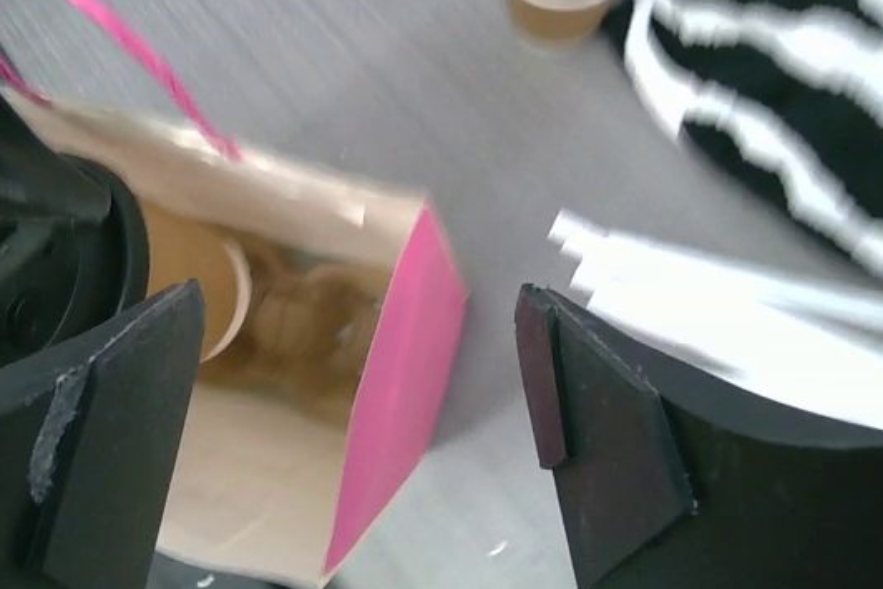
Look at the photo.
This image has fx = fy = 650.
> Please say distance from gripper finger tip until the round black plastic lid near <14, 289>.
About 132 millimeters.
